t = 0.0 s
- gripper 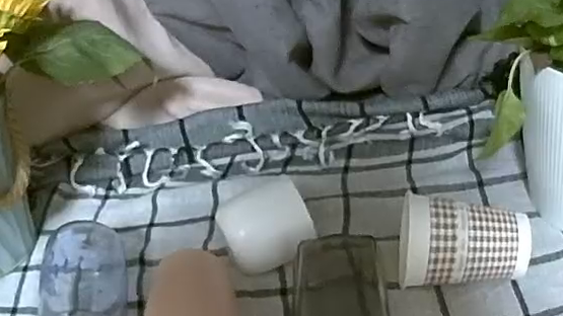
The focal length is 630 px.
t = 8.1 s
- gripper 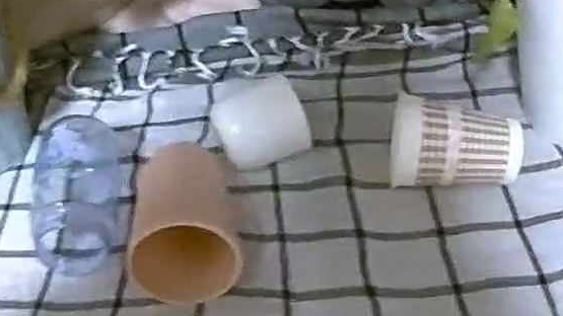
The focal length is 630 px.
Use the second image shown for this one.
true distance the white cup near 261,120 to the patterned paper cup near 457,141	14.8 centimetres.
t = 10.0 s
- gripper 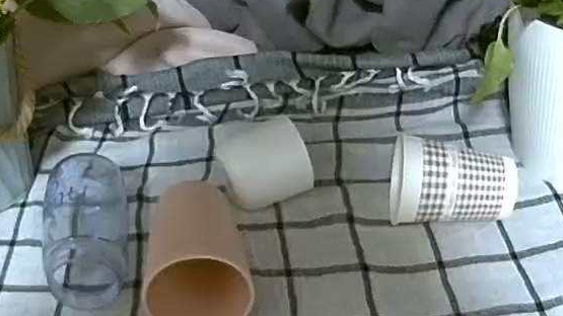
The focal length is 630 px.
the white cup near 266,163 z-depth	49.3 centimetres.
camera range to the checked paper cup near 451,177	44.9 centimetres.
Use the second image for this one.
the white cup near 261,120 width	7.0 centimetres.
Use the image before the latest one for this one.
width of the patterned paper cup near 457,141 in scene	5.9 centimetres.
